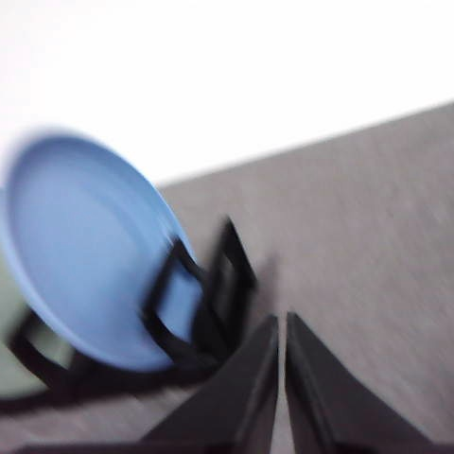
To grasp the blue plate at [89, 250], the jaws have to slide left.
The forward distance from the fingertips along the approach axis to the blue plate at [89, 250] is 21.3 centimeters.
